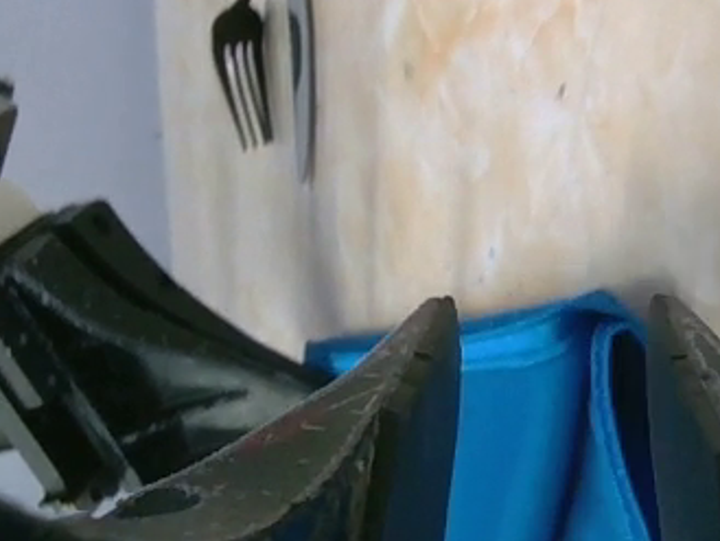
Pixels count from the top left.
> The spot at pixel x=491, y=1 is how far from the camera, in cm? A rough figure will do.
21 centimeters
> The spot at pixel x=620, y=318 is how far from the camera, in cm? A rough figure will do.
17 centimeters
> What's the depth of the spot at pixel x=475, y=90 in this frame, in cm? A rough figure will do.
22 centimeters
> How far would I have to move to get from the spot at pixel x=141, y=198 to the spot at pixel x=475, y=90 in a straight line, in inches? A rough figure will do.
28 inches
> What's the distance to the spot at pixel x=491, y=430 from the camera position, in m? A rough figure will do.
0.22 meters
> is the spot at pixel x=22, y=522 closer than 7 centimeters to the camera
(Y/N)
Y
